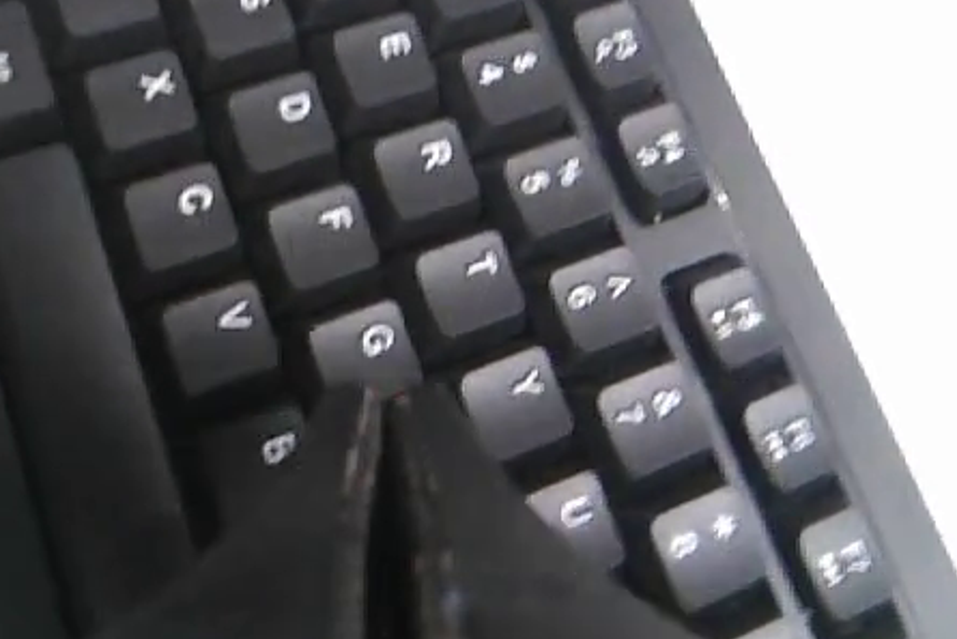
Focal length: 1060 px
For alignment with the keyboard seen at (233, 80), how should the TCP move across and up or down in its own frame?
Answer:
It's 2.2 cm to the left and 3.6 cm up.
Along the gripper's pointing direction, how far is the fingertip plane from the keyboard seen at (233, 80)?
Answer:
The keyboard seen at (233, 80): 6.0 cm.
